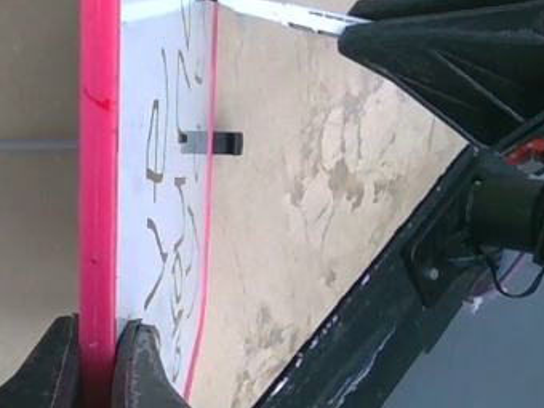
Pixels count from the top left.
Q: What's the depth to the spot at column 508, row 79?
A: 287 millimetres
Q: Is the spot at column 397, row 7 less than 170 millimetres away from where the picture was taken? Yes or no?
A: No
Q: Which is farther from the spot the photo was taken from, the spot at column 506, row 191 or the spot at column 128, row 349?
A: The spot at column 506, row 191
Q: Please determine how far apart the spot at column 508, row 79 and the spot at column 386, row 170 are.
A: 274 millimetres
